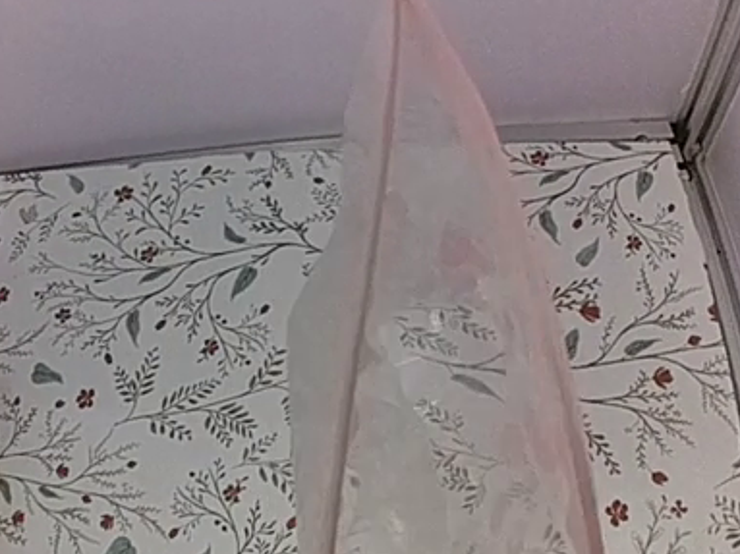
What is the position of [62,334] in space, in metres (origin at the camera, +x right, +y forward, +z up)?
(-0.252, 0.501, -0.049)

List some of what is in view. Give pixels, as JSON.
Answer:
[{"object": "zip-top bag", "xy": [449, 444]}]

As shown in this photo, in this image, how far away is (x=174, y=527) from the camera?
1.385ft

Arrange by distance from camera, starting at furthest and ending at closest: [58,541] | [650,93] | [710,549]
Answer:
[650,93]
[58,541]
[710,549]

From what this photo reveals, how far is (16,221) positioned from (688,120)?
2.105 ft

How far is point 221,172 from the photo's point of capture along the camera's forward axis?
567 millimetres

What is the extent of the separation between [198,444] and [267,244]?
171 millimetres

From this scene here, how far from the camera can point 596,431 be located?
43.4cm

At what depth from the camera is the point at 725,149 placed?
1.739ft

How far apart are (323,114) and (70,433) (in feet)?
1.122

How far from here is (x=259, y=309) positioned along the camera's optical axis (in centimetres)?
49.9

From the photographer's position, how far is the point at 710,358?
45.0cm

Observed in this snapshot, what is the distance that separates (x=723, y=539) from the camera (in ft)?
1.270

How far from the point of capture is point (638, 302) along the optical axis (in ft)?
1.567

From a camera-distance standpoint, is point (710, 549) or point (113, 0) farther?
point (113, 0)

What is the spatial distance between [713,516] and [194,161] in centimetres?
51.5

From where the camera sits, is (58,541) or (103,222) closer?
(58,541)

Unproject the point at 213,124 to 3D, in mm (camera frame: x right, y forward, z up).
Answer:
(-140, 572, 138)
